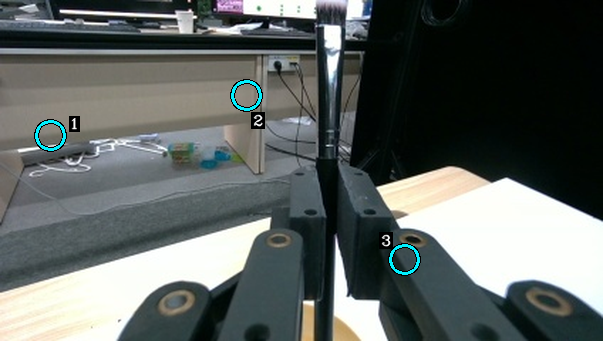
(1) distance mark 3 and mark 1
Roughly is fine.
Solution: Approx. 1.6m
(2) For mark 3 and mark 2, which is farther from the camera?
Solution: Mark 2
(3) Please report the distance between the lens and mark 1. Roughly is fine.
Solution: Approx. 1.2m
